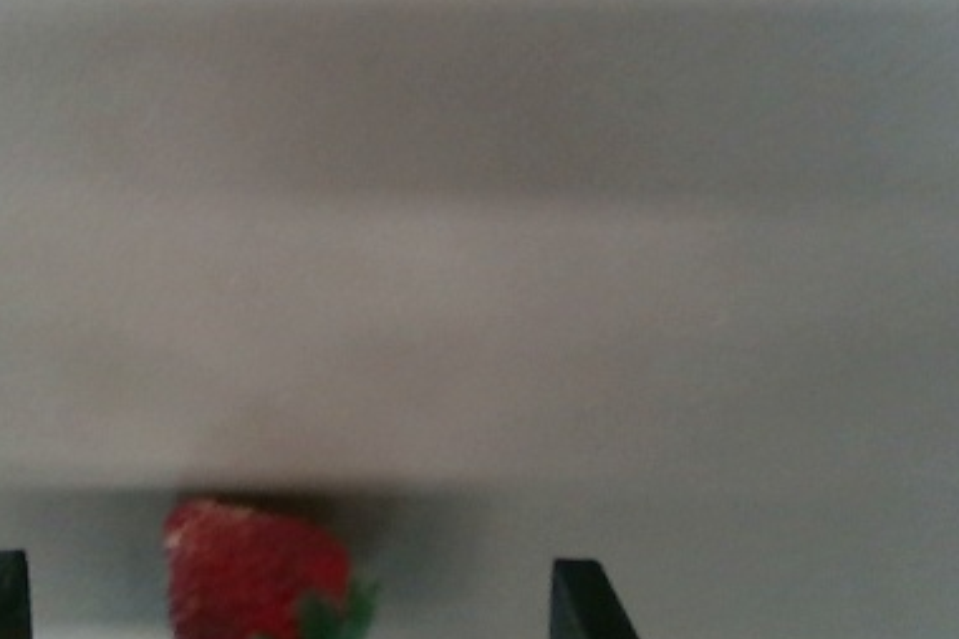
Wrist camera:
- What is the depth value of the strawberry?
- 14.8 centimetres
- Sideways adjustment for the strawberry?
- Left 0.4 centimetres
